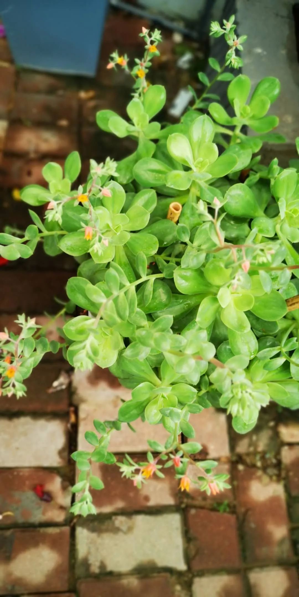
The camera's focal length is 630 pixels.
### need width of the weathered paving brick at 129,544
I need it in inches.
3.8 inches

### Longest visible extent of the weathered paving brick at 129,544 in inches?
7.7 inches

### Can you tell how far the weathered paving brick at 129,544 is from the camera in inches?
46.0 inches

